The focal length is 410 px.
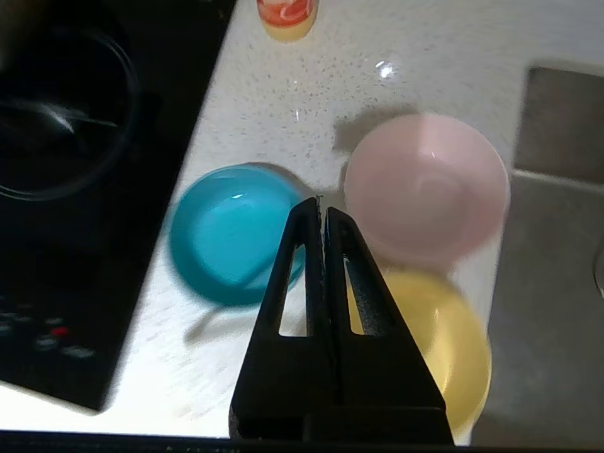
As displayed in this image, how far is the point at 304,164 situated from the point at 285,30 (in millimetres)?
137

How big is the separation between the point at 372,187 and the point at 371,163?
0.073 ft

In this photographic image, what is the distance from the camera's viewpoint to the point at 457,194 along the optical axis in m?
0.365

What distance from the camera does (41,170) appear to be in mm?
384

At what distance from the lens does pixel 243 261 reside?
1.144ft

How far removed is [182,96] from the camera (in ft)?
1.326

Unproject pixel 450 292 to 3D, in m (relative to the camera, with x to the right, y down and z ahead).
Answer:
(0.119, 0.054, 0.336)

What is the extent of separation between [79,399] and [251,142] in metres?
0.274

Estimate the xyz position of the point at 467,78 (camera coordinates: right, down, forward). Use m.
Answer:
(0.156, -0.140, 0.396)

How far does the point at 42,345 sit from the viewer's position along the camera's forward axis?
0.344 m

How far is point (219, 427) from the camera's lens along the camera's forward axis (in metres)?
0.330

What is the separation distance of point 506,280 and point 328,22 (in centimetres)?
30.2

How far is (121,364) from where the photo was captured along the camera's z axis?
13.45 inches

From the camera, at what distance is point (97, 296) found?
13.98 inches

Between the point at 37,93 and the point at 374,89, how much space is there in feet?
1.120

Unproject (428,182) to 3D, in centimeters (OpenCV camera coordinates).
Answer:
(11.3, -3.9, 37.4)

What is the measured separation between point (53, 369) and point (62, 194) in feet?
0.528

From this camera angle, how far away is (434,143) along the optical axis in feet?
1.249
